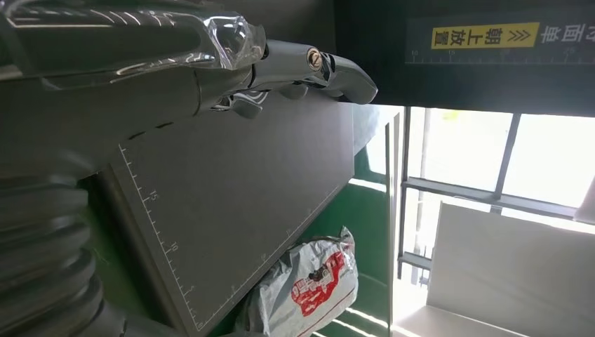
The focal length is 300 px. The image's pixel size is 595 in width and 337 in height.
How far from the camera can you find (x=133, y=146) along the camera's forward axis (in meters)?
0.214
